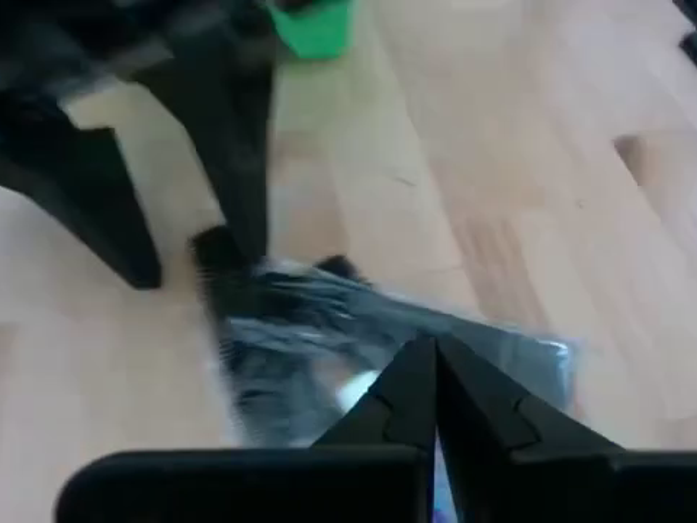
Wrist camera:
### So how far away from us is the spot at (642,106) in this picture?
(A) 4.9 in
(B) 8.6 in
B

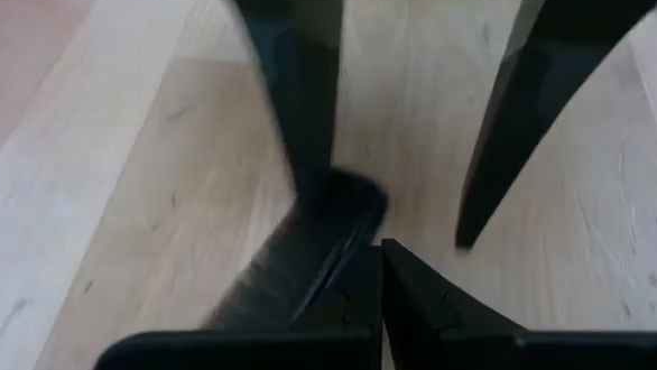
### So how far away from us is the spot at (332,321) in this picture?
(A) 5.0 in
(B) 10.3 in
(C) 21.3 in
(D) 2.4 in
D

